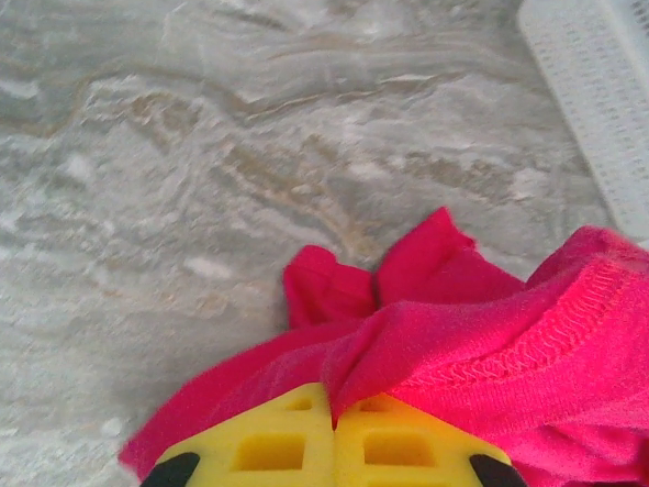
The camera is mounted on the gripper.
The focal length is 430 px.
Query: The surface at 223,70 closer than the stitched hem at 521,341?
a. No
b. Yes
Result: a
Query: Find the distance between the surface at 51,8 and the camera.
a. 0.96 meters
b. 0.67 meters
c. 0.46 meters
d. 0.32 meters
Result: d
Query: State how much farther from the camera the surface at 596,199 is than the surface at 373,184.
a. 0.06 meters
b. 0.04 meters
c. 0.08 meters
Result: c
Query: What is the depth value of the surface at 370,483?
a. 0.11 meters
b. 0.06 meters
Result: b
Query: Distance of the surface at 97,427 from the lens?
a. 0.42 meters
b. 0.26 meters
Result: b
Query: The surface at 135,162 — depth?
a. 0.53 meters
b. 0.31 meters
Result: b
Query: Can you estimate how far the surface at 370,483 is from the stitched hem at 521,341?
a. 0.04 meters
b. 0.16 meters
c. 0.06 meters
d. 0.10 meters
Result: a
